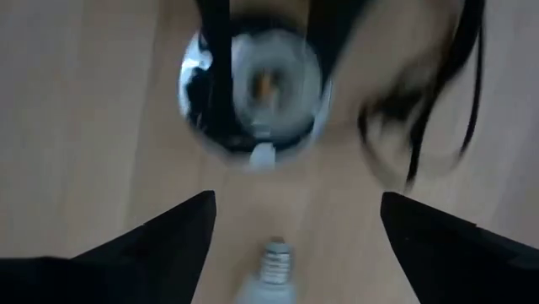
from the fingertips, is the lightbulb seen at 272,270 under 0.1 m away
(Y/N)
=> N
